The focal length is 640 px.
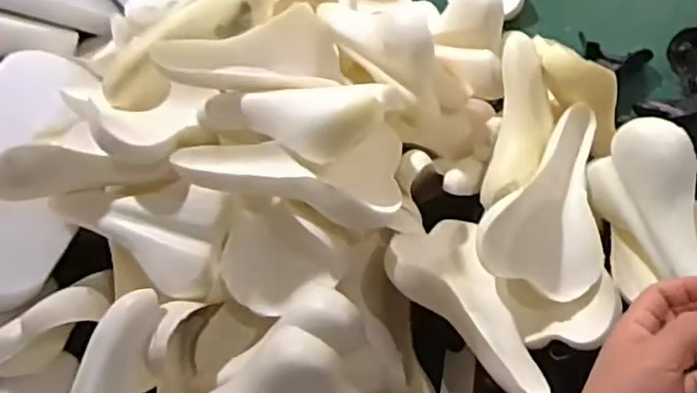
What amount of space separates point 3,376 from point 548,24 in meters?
1.05

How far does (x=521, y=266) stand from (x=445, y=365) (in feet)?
0.60

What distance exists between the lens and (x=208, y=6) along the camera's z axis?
37.40 inches

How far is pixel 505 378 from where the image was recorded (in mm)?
712

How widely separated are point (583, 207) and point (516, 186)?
9.2 centimetres

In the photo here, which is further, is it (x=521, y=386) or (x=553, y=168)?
(x=553, y=168)

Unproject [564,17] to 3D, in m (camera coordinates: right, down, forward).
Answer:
(0.428, -0.353, 1.239)

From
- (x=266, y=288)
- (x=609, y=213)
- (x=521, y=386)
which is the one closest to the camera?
(x=521, y=386)

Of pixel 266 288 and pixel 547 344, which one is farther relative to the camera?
pixel 266 288

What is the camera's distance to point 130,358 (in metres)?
0.79

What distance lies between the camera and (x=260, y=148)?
0.87 metres

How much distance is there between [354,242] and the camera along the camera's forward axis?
810mm

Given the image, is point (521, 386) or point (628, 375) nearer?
point (628, 375)

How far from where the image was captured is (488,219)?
75.1 centimetres

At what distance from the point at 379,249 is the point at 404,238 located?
0.06 m

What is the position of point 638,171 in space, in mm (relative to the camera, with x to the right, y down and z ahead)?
(344, -33, 711)

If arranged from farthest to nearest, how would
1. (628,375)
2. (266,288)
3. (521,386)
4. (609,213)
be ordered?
(266,288), (609,213), (521,386), (628,375)

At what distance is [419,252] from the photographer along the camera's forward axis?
0.78 m

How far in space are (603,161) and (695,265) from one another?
191mm

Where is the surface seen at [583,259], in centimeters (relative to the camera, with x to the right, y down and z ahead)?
(30.1, 7.9, 77.4)

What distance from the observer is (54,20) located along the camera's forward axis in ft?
4.16

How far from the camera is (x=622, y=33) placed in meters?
1.17

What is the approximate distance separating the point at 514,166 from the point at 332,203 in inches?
9.78
